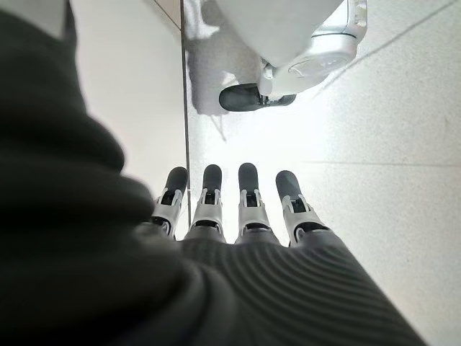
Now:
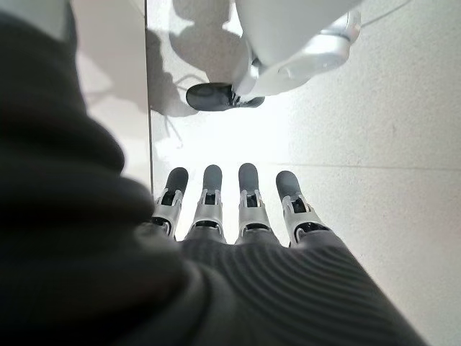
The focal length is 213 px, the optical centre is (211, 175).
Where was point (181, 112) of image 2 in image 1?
[215, 112]
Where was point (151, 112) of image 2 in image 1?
[188, 113]
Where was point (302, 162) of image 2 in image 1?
[339, 160]
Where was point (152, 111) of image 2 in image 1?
[189, 113]
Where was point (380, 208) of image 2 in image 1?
[431, 211]
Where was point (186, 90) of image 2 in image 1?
[219, 92]
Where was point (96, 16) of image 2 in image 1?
[138, 38]
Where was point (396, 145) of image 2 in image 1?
[449, 141]
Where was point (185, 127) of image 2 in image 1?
[219, 127]
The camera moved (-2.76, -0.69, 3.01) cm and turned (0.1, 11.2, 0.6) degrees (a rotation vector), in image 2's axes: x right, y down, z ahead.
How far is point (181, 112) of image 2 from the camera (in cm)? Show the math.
Match in image 1: (215, 112)
Lens distortion: small
Corrected for the turn = (215, 112) rotated by (-0.1, -11.2, -0.6) degrees = (172, 112)
Shift in x = 172 - 181 = -9 px, too small to triangulate
Depth ≈ 50.1 cm
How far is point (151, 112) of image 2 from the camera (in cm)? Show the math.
Match in image 1: (188, 113)
Lens distortion: small
Corrected for the turn = (188, 113) rotated by (-0.1, -11.2, -0.6) degrees = (144, 111)
Shift in x = 144 - 151 = -7 px, too small to triangulate
Depth ≈ 49.7 cm
